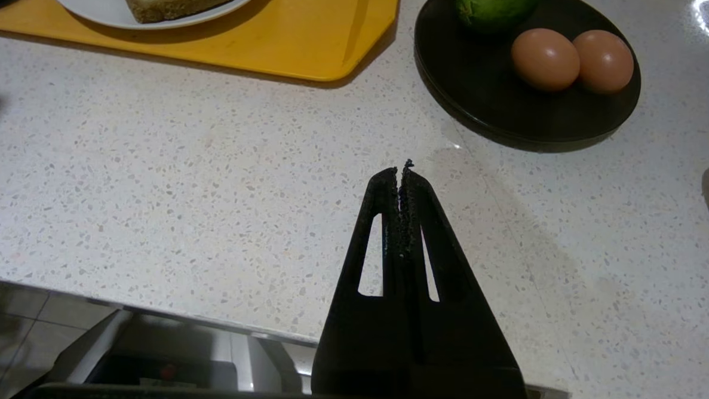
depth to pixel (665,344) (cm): 24.6
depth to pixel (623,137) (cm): 32.3
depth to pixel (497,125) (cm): 29.8
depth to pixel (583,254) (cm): 27.1
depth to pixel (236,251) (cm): 25.5
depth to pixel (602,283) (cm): 26.2
